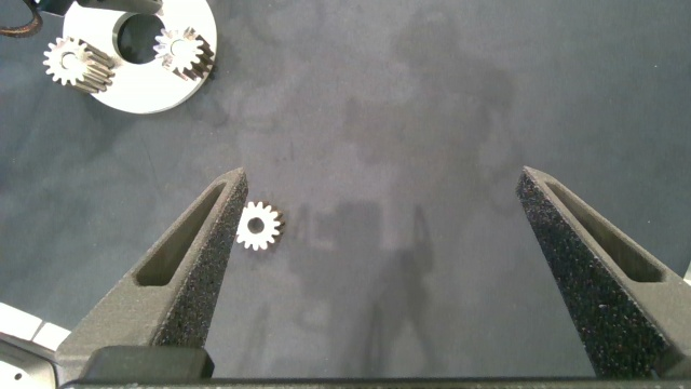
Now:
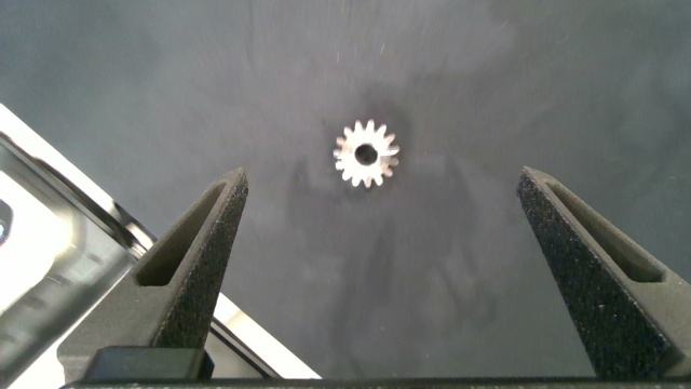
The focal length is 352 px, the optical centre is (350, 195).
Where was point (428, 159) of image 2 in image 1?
[307, 213]
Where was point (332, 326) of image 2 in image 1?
[287, 374]
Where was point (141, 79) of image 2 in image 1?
[85, 231]
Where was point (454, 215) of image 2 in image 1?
[343, 247]
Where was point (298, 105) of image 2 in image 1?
hidden
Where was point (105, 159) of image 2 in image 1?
[68, 302]
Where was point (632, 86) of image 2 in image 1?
[418, 119]
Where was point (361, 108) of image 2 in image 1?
[248, 196]
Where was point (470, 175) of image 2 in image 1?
[341, 214]
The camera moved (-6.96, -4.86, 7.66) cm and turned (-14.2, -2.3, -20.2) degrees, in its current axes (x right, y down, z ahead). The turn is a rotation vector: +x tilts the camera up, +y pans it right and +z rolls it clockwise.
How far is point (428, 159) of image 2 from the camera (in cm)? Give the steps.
In image 1: (307, 213)
Lens distortion: small
Corrected for the turn = (307, 213) rotated by (14.2, 2.3, 20.2) degrees = (332, 113)
Shift in x = 332 - 428 = -96 px
Pixels from centre = 332 - 350 = -18 px
Depth = (focal length * move right - pixels from centre * move ahead) / shift = (352 * (-6.96) - (-18) * 7.66) / (-96) = (-2449.92 - (-137.88)) / (-96) = -2312.04 / (-96) = 24.1 cm
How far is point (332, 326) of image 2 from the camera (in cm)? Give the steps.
In image 1: (287, 374)
Lens distortion: small
Corrected for the turn = (287, 374) rotated by (14.2, 2.3, 20.2) degrees = (267, 249)
Shift in y = 249 - 326 = -77 px
Pixels from centre = 249 - 195 = 54 px
Depth = (focal length * move down - pixels from centre * move ahead) / shift = (352 * (-4.86) - 54 * 7.66) / (-77) = (-1710.72 - 413.64) / (-77) = -2124.36 / (-77) = 27.6 cm
